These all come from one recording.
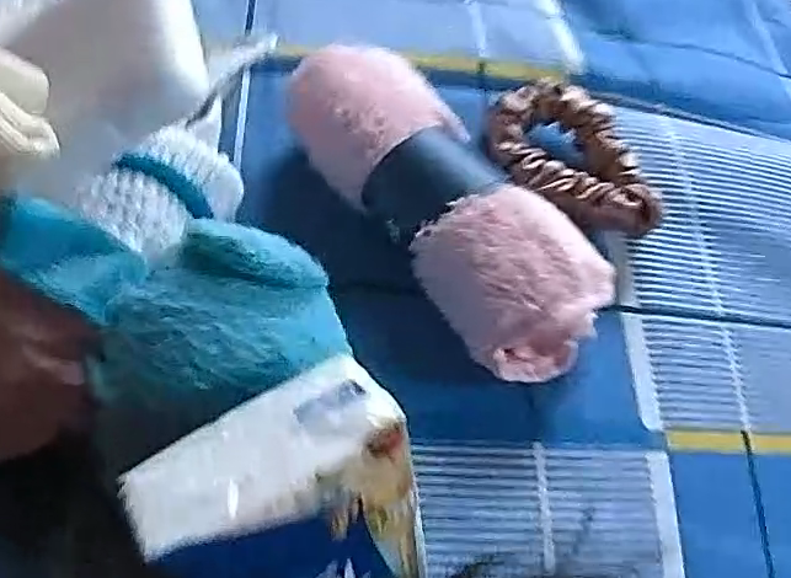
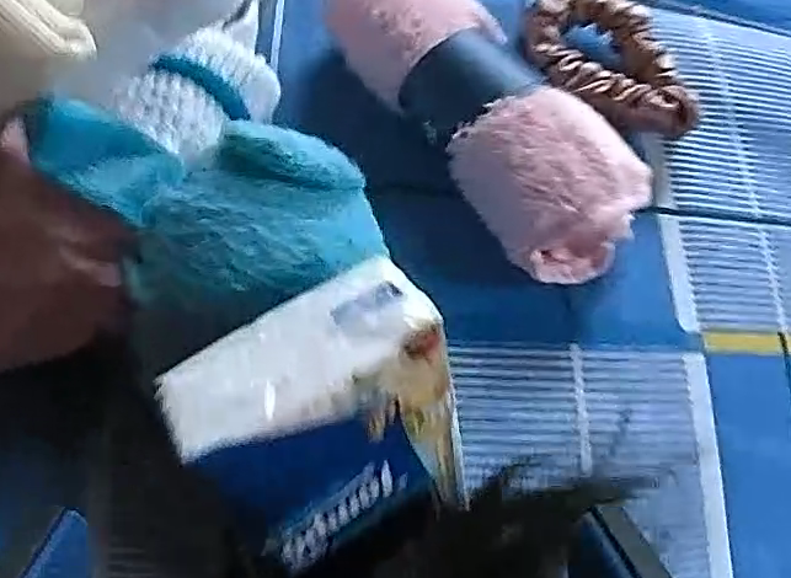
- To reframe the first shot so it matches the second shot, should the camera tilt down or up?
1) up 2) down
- 2) down
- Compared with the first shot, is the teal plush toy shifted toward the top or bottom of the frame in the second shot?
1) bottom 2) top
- 2) top
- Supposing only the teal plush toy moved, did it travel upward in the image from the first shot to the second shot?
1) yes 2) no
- 1) yes
